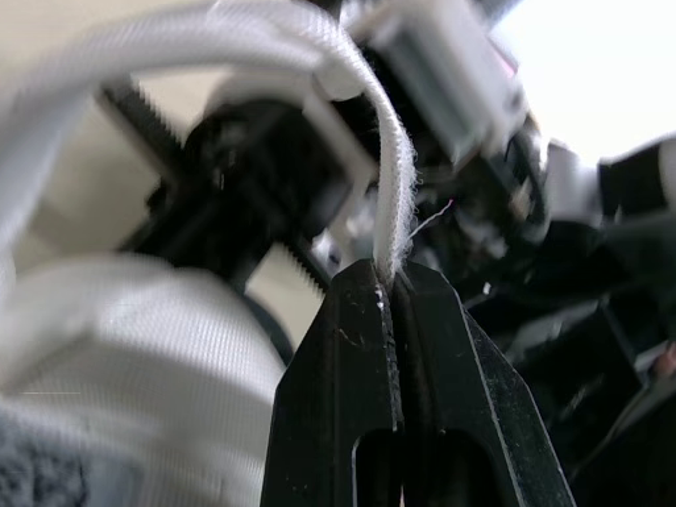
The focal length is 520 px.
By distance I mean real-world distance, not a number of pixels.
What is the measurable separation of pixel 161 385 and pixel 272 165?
81 mm

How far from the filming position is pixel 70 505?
63 mm

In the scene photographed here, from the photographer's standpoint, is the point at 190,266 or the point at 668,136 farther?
the point at 668,136

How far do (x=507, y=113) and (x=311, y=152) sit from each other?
59 mm

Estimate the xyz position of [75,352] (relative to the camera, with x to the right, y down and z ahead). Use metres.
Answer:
(-0.041, 0.015, 0.080)

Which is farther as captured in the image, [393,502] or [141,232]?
[141,232]

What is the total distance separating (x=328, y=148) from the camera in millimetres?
163

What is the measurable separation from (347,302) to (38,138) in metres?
0.051

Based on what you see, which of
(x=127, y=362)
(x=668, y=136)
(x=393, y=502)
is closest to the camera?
(x=393, y=502)

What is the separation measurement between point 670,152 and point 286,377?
0.320m

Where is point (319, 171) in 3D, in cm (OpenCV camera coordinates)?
(-0.6, -2.5, 15.9)

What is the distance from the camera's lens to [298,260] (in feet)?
0.537

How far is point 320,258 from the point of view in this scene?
0.164 m

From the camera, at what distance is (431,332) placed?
0.069 m

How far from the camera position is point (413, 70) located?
0.393 feet

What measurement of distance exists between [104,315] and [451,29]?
0.310 feet

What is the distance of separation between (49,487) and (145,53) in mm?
57

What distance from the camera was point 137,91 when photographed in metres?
0.155

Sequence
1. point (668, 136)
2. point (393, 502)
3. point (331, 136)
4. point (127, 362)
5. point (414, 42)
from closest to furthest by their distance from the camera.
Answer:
1. point (393, 502)
2. point (127, 362)
3. point (414, 42)
4. point (331, 136)
5. point (668, 136)

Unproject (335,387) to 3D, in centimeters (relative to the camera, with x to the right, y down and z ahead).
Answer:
(0.0, 1.6, 6.2)

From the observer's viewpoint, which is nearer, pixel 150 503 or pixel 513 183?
pixel 150 503

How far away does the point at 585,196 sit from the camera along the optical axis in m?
0.321

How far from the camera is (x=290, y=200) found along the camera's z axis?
0.151 metres
